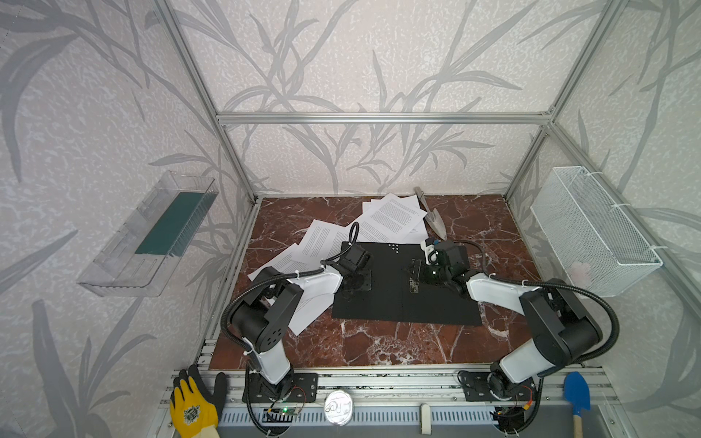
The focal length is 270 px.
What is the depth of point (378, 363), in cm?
80.2
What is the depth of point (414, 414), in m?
0.72
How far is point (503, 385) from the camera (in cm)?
65.8
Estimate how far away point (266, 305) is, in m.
0.51
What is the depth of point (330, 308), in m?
0.90
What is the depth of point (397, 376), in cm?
78.5
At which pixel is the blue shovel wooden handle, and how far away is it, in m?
(576, 387), 0.766 m
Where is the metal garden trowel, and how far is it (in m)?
(432, 215), 1.161 m
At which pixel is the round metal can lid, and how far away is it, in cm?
(338, 406), 68.1 cm
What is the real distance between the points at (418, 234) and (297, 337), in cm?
58.8
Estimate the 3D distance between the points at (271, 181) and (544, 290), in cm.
109.3
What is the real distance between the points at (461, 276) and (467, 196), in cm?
62.2
